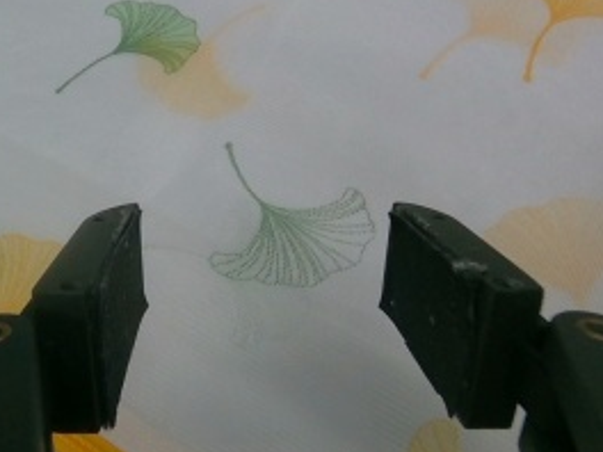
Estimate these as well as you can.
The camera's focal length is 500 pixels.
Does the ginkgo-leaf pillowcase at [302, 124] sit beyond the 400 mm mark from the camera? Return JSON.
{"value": false}
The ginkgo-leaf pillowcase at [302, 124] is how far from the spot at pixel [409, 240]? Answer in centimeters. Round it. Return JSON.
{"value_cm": 9}
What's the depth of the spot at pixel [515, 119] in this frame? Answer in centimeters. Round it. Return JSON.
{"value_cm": 18}
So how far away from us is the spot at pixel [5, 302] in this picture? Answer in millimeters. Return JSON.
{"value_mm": 147}
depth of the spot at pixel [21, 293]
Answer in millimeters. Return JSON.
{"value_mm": 149}
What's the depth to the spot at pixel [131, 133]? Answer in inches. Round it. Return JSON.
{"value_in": 7}
